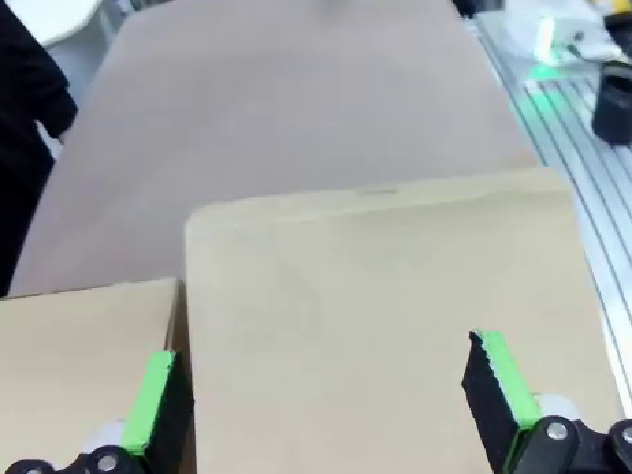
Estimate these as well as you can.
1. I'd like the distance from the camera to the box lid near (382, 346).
Roughly 279mm
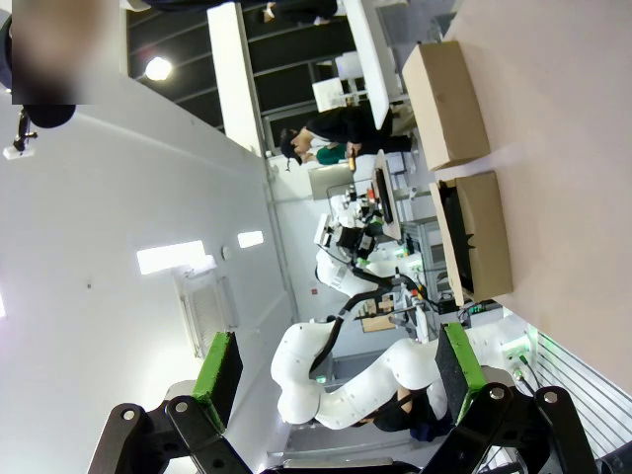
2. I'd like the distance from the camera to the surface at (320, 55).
Roughly 5530mm
